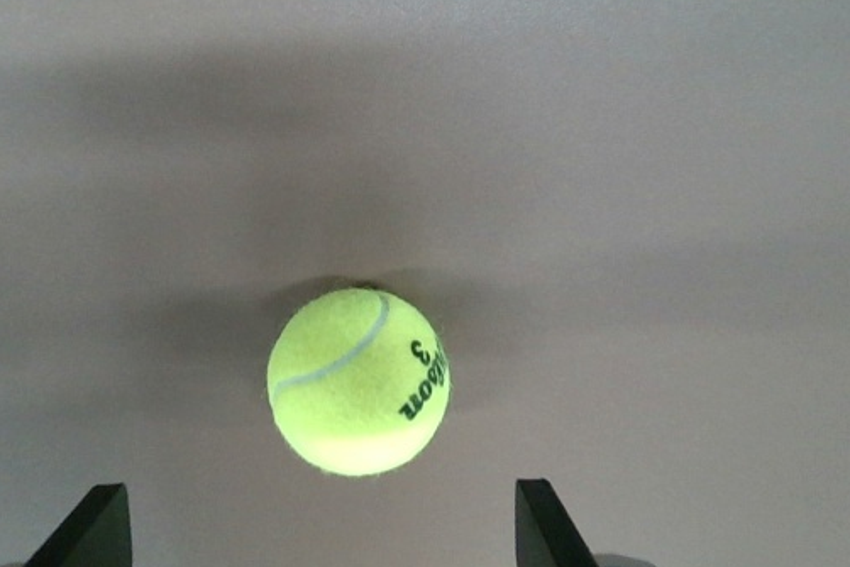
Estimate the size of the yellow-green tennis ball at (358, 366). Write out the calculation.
Physical span ≈ 6.6 cm
Edge pixels: (358, 288), (358, 474)
Span in the image = 474 − 288 = 186 px
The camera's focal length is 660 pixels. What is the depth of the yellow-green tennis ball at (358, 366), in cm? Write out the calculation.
Distance = focal length × physical span / span in the image = 660 × 6.6 / 186 = 23.4 cm
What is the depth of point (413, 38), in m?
0.232
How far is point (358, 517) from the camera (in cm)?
31.2
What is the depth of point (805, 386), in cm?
27.8
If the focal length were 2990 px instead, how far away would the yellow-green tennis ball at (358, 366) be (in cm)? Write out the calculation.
Distance = focal length × physical span / span in the image = 2990 × 6.6 / 186 = 106.1 cm
